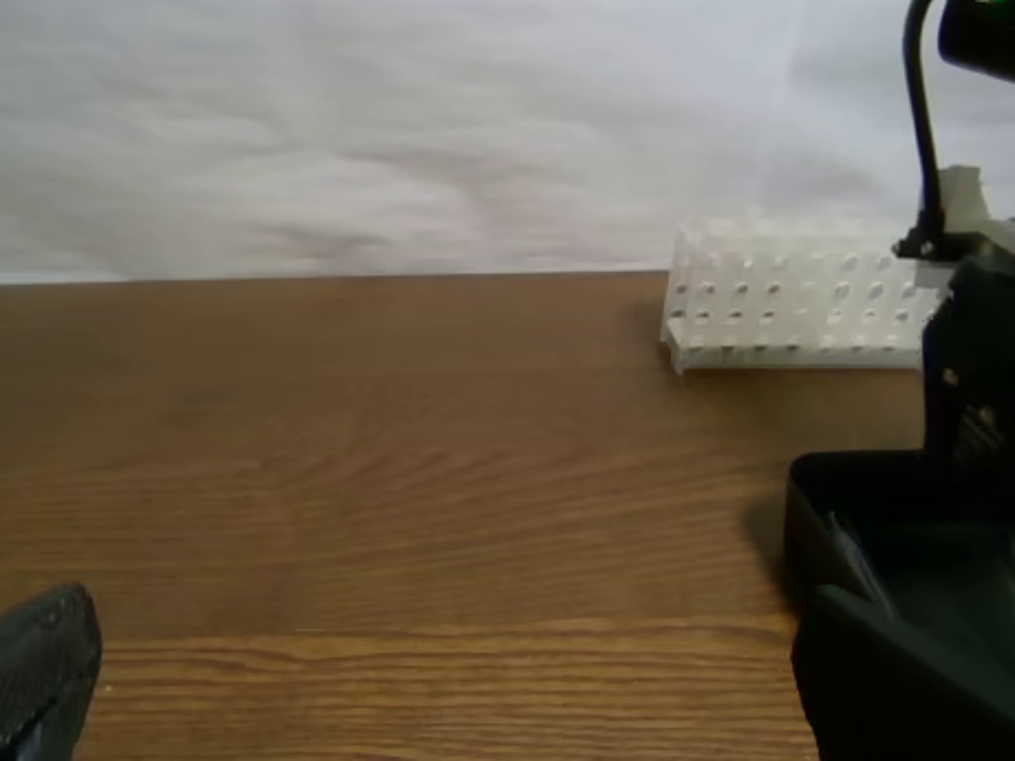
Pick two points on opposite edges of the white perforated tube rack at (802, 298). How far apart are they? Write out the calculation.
True size ~ 9.2 cm
Opposite edges: (799, 229), (802, 366)
Size in pixels = sqrt((802 - 799)**2 + (366 - 229)**2) = 137 px
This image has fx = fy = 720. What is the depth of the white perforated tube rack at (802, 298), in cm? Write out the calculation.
Depth = focal length * true size / size in pixels = 720 * 9.2 / 137 = 48.4 cm
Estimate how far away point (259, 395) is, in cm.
47.1
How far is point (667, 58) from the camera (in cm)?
55.2
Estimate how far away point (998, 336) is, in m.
0.256
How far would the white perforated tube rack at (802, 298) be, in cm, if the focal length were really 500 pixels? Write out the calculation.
Depth = focal length * true size / size in pixels = 500 * 9.2 / 137 = 33.6 cm
